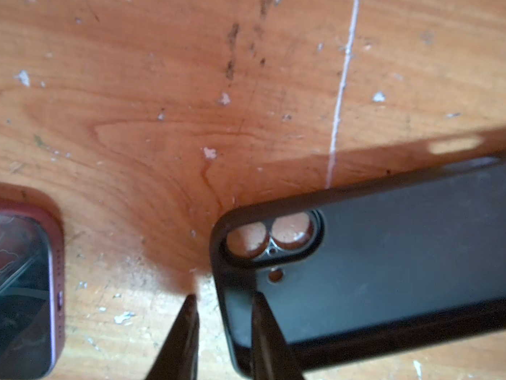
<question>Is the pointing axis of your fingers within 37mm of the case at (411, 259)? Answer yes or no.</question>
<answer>No.</answer>
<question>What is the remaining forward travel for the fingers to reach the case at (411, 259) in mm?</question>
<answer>12</answer>
